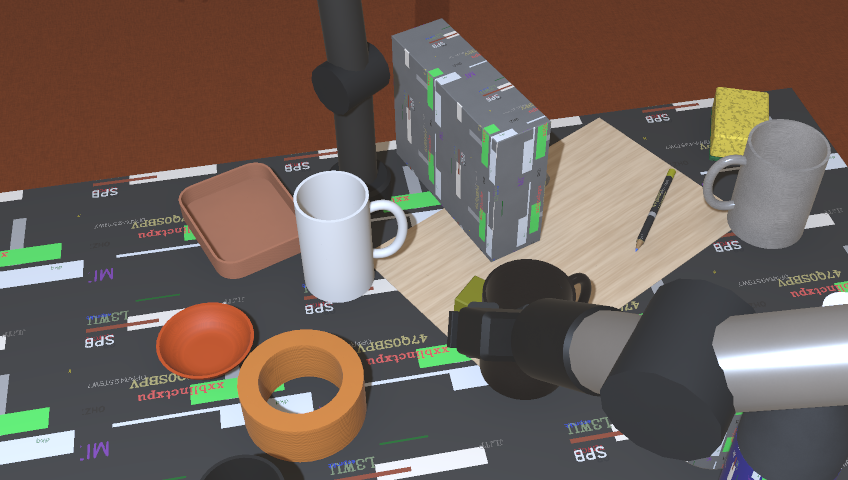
Query: Checking: how far is the box seen at [470, 138] from my camera right now in centimetres? Number only.
Result: 102.3
Query: How far is the pen seen at [655, 208] from where the picture was taken in centimetres? Number only.
Result: 113.5
Query: the depth at the mug seen at [771, 189] in centimetres? Number only.
Result: 104.7
Query: Depth estimate for the surface at [713, 136], please. [centimetres] Number only.
Result: 118.7
Query: Is the distance from the camera to the surface at [218, 244] greater than the distance to the surface at [727, 81]?
Result: No
Query: Am I right that the surface at [256, 217] is closer to the camera than the surface at [496, 131], or not?
Result: No
Query: Does the surface at [723, 231] sit beyond the 60 cm mark from the camera?
Result: Yes
Query: depth from camera for the surface at [345, 33]
[centimetres] Number only.
Result: 99.0
